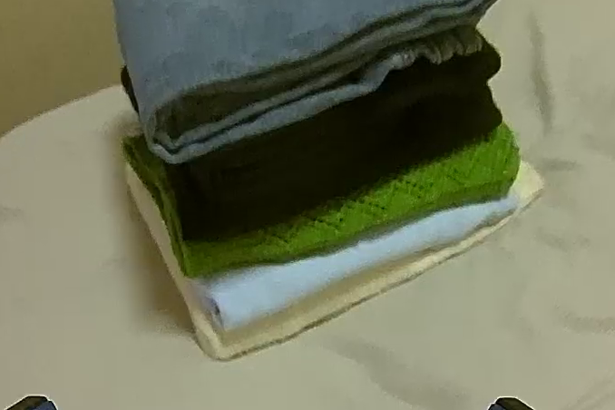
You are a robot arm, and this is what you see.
**Question:** how far and which way, in camera directions (left/right, up/down, forward/back), is the black garment at pixel (431, 110) from the green knit at pixel (481, 171)?
**Answer:** 51 mm to the left, then 36 mm up, then 52 mm back.

**Question:** left or right: which way does the blue garment at pixel (269, 15) go to reach the black garment at pixel (431, 110)?
**Answer:** Right.

**Question:** With respect to the blue garment at pixel (269, 15), does the black garment at pixel (431, 110) appear down or up in the frame?
**Answer:** Down.

